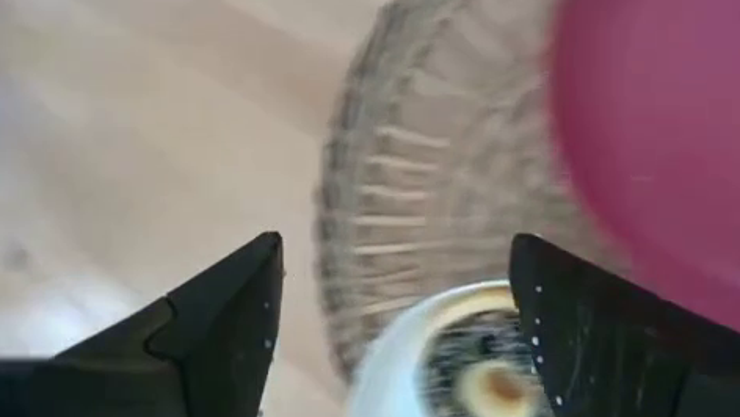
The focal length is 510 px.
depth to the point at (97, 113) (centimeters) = 39.5
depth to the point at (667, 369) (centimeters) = 6.3
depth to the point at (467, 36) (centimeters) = 24.5
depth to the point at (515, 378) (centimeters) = 22.3
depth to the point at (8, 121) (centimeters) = 45.9
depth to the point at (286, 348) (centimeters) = 33.1
